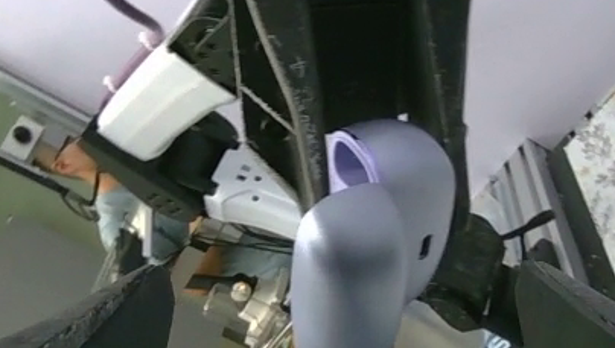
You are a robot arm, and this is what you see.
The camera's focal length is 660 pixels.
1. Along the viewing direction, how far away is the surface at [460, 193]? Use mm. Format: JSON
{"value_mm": 190}
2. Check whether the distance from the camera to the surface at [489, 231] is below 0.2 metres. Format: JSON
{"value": false}
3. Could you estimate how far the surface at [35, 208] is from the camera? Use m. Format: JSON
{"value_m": 2.869}
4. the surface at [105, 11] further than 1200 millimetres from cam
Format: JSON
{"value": false}
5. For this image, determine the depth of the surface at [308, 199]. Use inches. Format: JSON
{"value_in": 7.5}
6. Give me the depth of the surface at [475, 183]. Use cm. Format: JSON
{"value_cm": 89.7}
